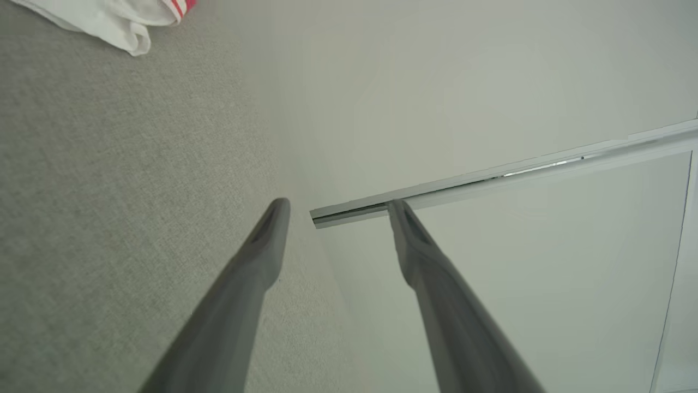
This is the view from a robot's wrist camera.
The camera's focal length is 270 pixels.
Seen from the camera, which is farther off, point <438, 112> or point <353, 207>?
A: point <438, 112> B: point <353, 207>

B

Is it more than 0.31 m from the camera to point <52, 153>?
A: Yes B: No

B

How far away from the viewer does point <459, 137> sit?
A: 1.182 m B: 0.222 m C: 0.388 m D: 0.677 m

D

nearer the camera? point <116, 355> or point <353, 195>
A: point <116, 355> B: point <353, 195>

A

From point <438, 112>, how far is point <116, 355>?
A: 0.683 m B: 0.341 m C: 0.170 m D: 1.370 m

A

